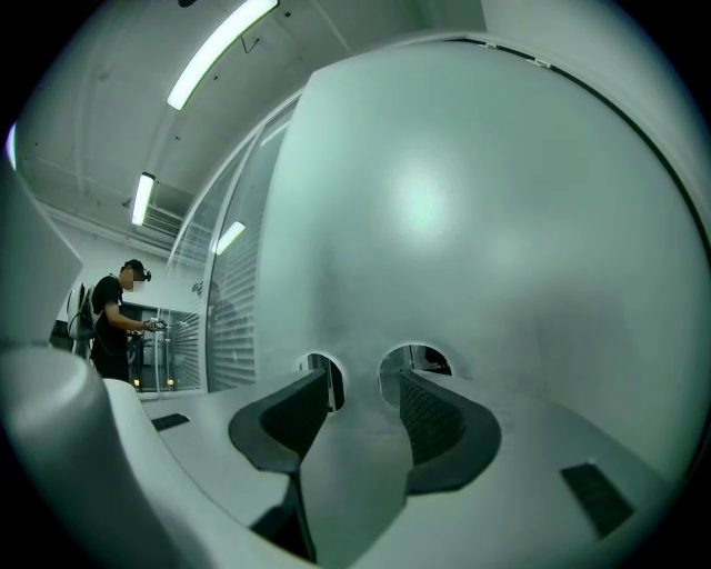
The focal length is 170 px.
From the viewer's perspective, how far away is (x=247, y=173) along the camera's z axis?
0.539 meters

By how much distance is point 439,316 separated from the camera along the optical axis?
128 mm

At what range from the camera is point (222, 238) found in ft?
1.536

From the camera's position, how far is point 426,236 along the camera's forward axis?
141mm
